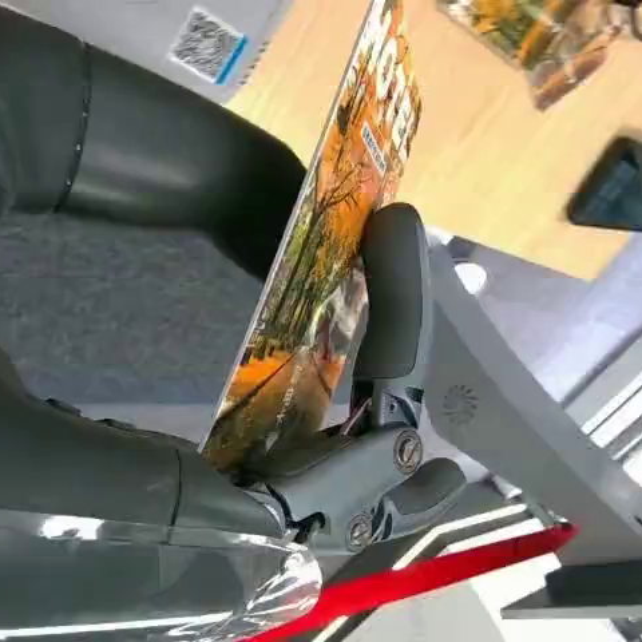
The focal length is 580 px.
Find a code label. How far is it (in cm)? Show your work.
Pixel: (198, 40)
Edges: (179, 31), (237, 64)
Span in pixels = √((237 - 179)² + (64 - 31)²) = 67 px
Actual span ≈ 2.4 cm
Distance from the camera = focal length · actual span / span in pixels = 580 · 2.4 / 67 = 20.8 cm
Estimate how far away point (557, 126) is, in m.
0.394
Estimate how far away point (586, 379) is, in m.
3.108
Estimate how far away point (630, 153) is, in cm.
44.7
